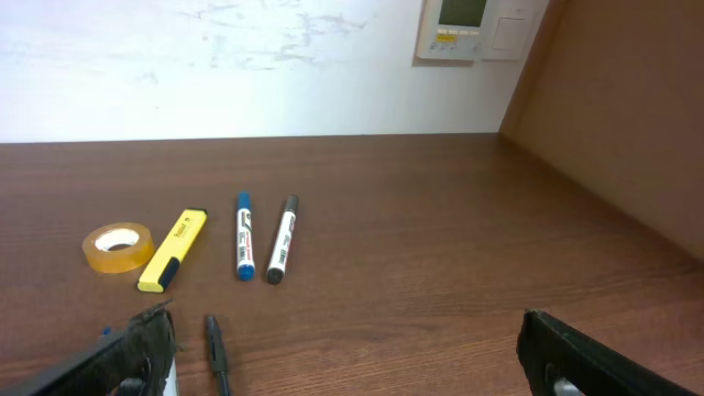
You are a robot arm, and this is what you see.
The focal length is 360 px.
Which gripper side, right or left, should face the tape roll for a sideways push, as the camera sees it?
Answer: left
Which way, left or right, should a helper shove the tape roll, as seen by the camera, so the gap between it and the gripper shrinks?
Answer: right
